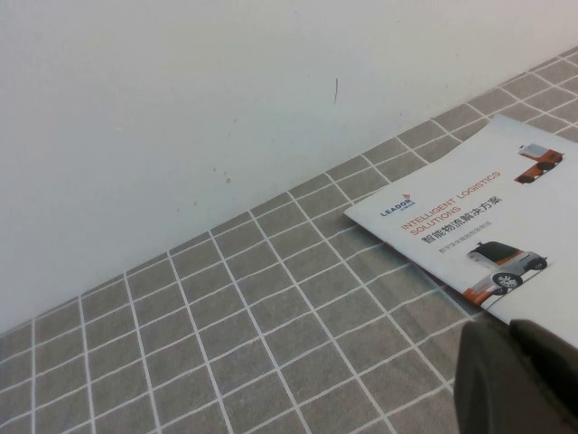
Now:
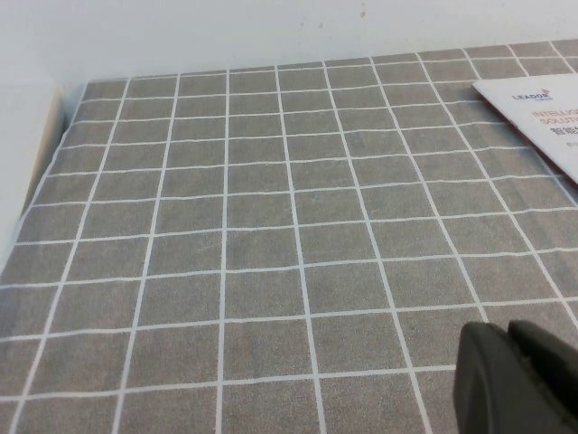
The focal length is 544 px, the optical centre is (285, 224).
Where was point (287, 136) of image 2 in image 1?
[199, 332]
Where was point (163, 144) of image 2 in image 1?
[85, 388]
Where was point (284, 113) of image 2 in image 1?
[190, 304]
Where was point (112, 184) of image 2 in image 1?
out of view
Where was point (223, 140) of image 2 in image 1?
[140, 360]
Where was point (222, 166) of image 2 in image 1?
[147, 394]
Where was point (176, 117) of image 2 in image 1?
[89, 349]
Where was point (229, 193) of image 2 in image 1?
[162, 424]
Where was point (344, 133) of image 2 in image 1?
[249, 307]
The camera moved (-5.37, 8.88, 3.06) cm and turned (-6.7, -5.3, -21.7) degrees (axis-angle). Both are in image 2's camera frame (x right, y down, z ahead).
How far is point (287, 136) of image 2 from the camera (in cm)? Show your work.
Same point in image 1: (199, 332)
Lens distortion: small
Corrected for the turn = (199, 332) rotated by (6.7, 5.3, 21.7) degrees = (229, 239)
Parallax in y = 239 - 136 = 103 px
Pixels from centre = 239 - 224 = 15 px
Depth = (focal length * move down - pixels from centre * move ahead) / parallax = (544 * 8.88 - 15 * 3.06) / 103 = (4830.72 - 45.9) / 103 = 4784.82 / 103 = 46.5 cm
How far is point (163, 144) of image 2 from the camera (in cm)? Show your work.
Same point in image 1: (85, 388)
Lens distortion: small
Corrected for the turn = (85, 388) rotated by (6.7, 5.3, 21.7) degrees = (111, 247)
Parallax in y = 247 - 144 = 103 px
Pixels from centre = 247 - 224 = 23 px
Depth = (focal length * move down - pixels from centre * move ahead) / parallax = (544 * 8.88 - 23 * 3.06) / 103 = (4830.72 - 70.38) / 103 = 4760.34 / 103 = 46.2 cm
